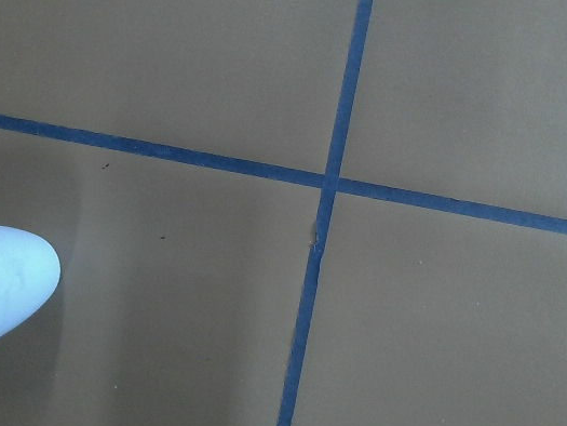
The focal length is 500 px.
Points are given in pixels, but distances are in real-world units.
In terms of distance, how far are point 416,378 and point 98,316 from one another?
9.02 inches

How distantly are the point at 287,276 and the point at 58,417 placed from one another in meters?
0.19

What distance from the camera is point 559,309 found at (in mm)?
346

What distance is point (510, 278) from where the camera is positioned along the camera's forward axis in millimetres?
347

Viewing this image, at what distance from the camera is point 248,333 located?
14.08 inches

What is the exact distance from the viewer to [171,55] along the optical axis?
13.94 inches

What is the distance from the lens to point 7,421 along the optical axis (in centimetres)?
36.8

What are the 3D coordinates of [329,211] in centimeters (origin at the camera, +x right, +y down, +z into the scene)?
(3.3, -0.1, 35.2)

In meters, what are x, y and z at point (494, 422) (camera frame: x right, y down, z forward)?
(0.148, 0.147, 0.351)

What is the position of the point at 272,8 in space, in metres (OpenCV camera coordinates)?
(-0.008, -0.145, 0.349)

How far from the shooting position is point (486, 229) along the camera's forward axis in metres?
0.35

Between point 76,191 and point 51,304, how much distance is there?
8.2cm

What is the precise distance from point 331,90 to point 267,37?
0.193 feet

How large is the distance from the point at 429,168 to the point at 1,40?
1.044 ft

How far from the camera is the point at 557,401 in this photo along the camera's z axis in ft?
1.14

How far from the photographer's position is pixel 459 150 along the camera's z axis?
13.62 inches

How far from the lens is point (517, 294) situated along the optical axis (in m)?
0.35

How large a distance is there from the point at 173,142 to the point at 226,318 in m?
0.13
